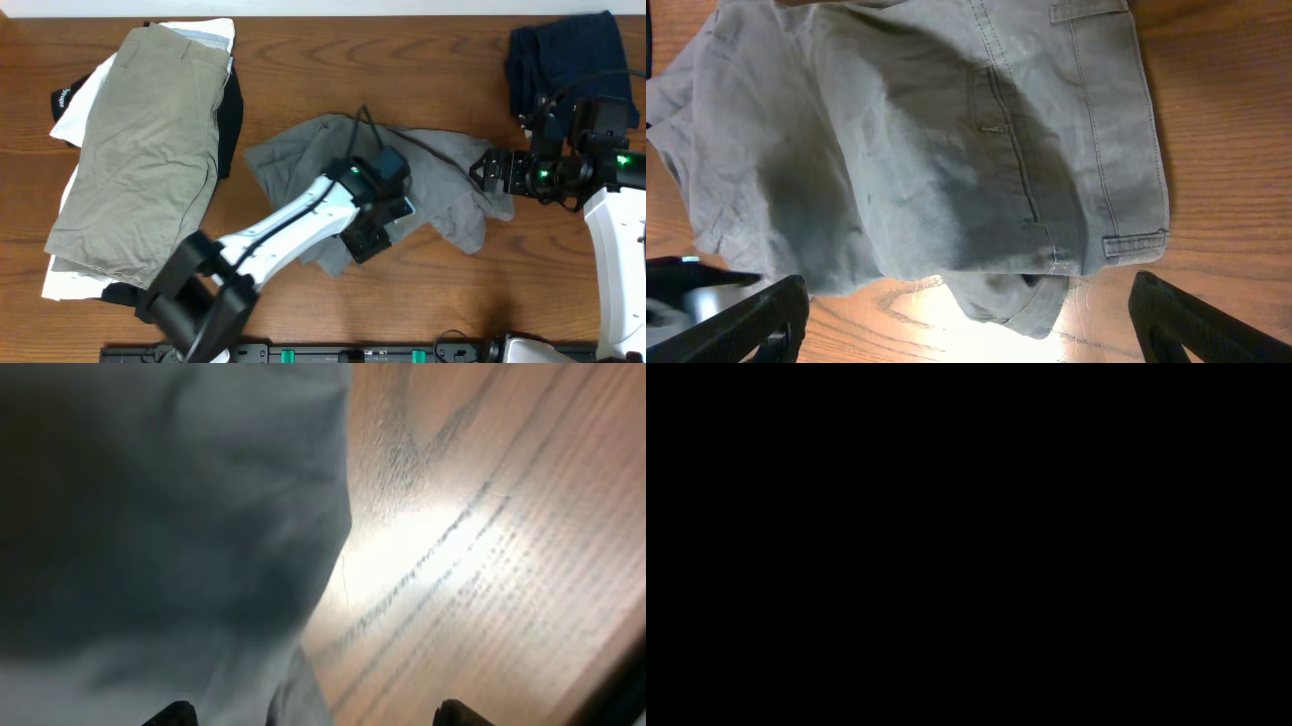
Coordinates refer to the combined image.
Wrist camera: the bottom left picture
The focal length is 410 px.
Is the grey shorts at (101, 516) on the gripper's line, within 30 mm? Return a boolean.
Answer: False
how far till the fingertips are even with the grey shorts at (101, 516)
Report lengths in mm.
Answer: 54
